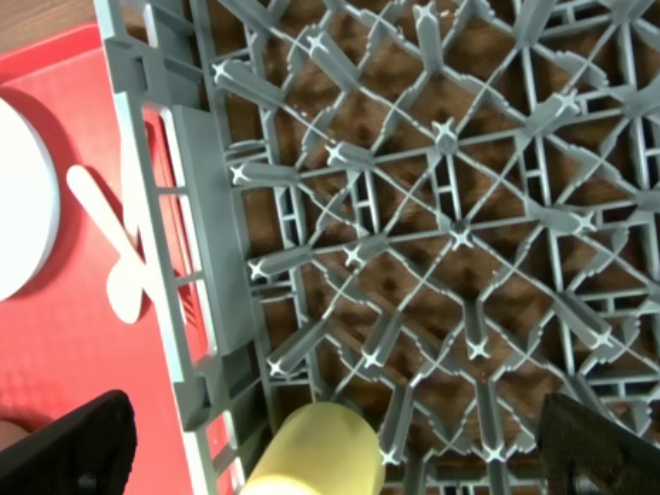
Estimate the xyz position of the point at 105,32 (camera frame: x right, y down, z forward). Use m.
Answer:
(-0.118, -0.114, 0.243)

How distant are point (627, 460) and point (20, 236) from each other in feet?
1.48

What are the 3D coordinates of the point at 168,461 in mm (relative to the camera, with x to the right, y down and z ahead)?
(-133, 176, 380)

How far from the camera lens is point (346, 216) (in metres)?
0.31

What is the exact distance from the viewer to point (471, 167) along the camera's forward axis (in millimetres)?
288

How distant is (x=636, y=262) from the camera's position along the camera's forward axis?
0.27m

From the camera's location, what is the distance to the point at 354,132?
0.31m

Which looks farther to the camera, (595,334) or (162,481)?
(162,481)

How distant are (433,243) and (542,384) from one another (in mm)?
115

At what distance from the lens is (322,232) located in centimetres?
31.4

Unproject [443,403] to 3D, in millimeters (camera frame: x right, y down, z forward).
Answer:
(77, 105, 312)

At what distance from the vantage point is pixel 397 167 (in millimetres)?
299

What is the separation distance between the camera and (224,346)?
294 millimetres

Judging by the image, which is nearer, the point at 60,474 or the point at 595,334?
the point at 60,474

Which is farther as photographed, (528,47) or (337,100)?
(337,100)

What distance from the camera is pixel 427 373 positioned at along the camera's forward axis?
0.30 meters

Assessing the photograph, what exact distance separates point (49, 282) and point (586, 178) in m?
0.42

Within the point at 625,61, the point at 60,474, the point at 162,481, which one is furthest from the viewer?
the point at 162,481

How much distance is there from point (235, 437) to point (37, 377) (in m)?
0.23

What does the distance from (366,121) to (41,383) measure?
14.26 inches

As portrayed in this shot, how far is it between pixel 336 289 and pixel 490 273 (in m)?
0.10

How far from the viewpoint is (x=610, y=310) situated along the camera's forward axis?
0.898ft

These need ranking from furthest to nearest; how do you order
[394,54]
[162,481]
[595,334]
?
[162,481] → [394,54] → [595,334]
